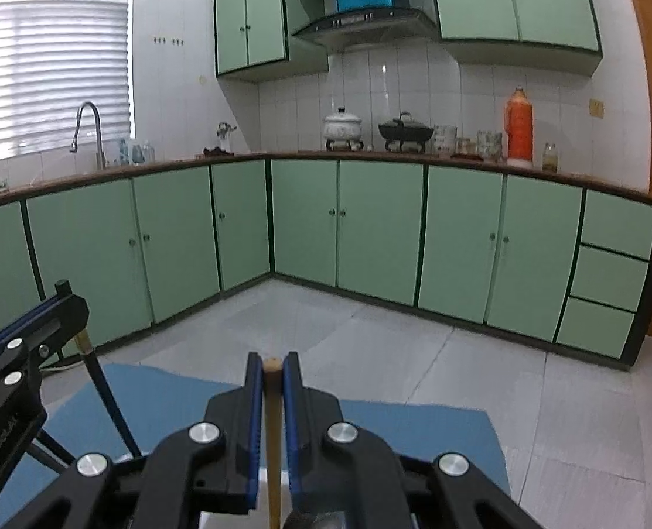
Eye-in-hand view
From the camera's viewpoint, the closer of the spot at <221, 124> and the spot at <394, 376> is the spot at <394, 376>.
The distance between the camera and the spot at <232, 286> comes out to 1.98 m.
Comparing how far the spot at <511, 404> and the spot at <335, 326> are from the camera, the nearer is the spot at <511, 404>.
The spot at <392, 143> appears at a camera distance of 1.89 m.
